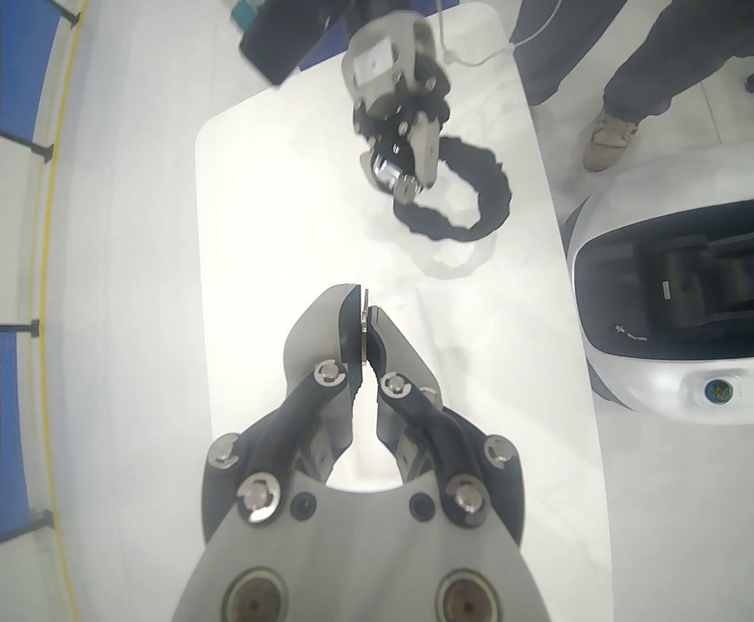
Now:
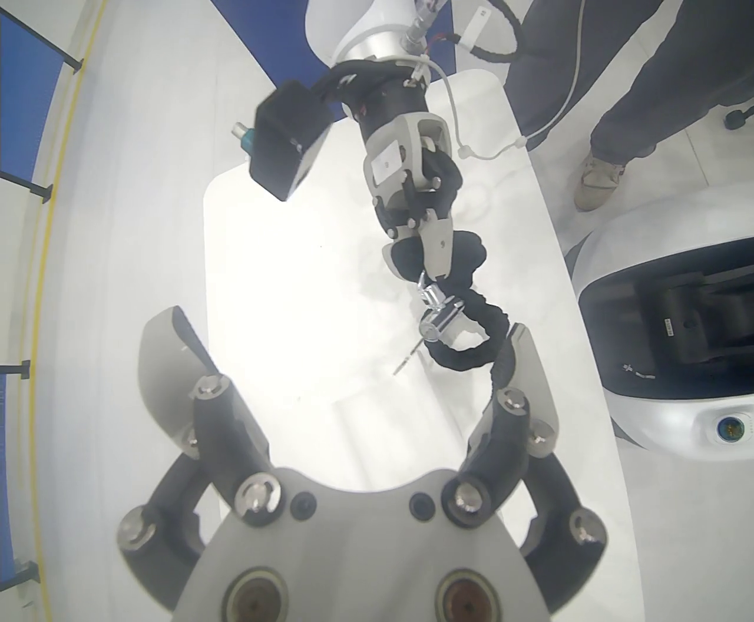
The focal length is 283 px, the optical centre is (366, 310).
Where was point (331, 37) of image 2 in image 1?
out of view
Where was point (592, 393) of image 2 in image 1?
[570, 334]
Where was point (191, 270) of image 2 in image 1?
[191, 229]
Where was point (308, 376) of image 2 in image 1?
[296, 318]
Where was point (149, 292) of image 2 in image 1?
[151, 251]
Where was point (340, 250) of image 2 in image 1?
[329, 192]
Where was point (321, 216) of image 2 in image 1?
[312, 157]
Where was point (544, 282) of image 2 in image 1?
[531, 223]
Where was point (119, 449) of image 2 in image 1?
[128, 403]
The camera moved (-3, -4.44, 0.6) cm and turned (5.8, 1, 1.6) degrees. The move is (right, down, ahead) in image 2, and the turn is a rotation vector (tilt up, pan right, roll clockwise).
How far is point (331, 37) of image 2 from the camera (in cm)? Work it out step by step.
In image 1: out of view, so can't triangulate
Depth ≈ 21.3 cm
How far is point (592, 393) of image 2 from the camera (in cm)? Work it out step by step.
In image 1: (570, 334)
Lens distortion: too large to triangulate
Depth ≈ 33.1 cm
